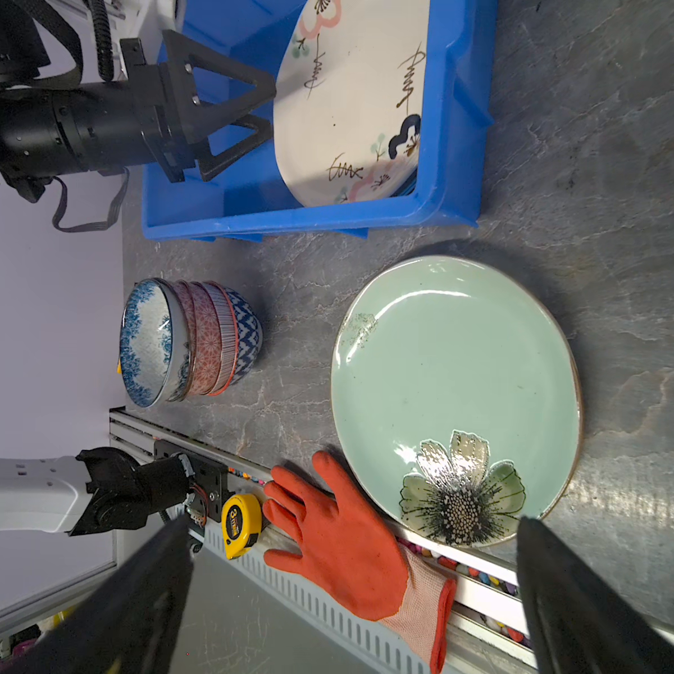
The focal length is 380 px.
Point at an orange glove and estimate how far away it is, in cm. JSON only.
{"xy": [386, 586], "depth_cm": 32.7}
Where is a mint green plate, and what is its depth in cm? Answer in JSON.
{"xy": [456, 405], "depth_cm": 28.4}
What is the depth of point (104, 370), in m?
0.75
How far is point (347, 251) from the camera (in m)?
0.36
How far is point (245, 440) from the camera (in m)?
0.47
